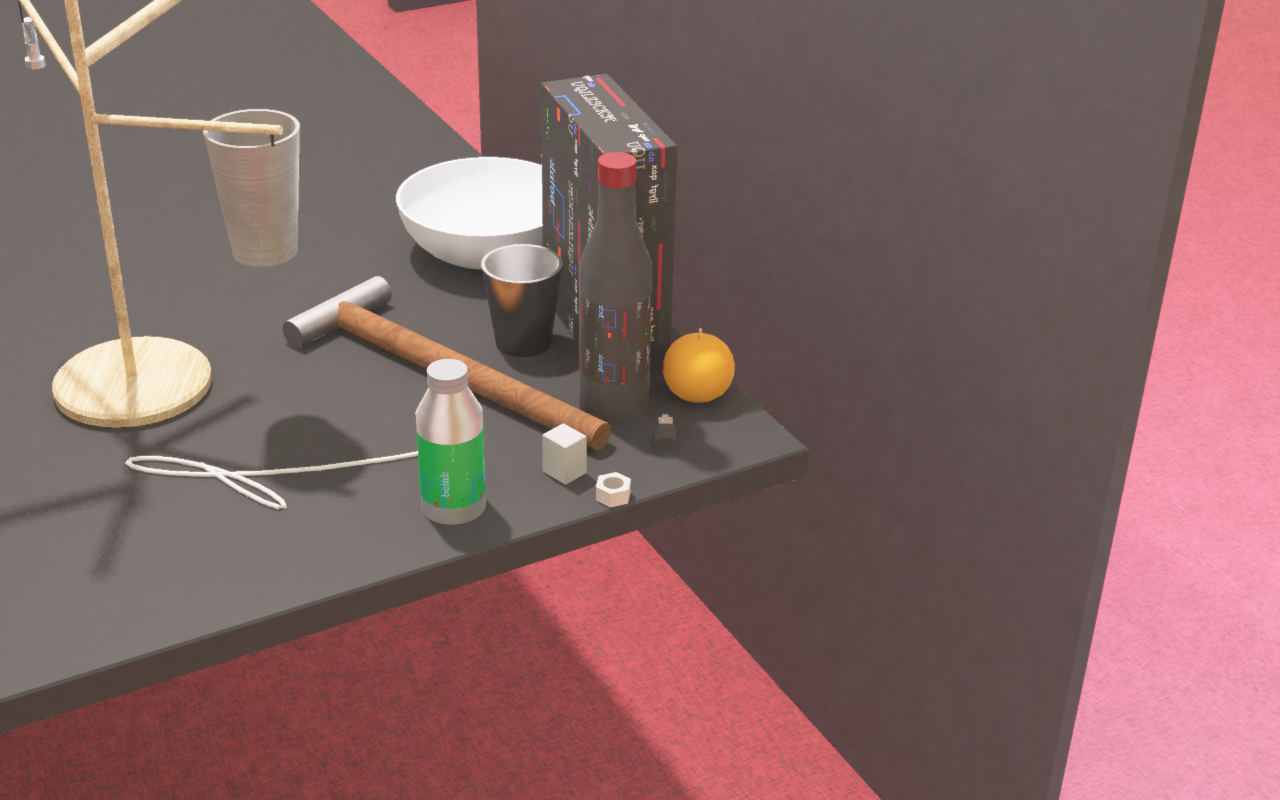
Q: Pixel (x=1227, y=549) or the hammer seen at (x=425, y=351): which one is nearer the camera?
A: the hammer seen at (x=425, y=351)
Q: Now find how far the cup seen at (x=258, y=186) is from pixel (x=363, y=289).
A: 0.9ft
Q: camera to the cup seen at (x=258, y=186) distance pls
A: 4.4ft
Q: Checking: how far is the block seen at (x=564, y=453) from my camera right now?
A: 4.6ft
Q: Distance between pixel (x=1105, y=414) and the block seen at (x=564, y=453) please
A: 1.9ft
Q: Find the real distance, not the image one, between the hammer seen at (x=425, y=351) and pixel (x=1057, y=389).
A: 2.0ft
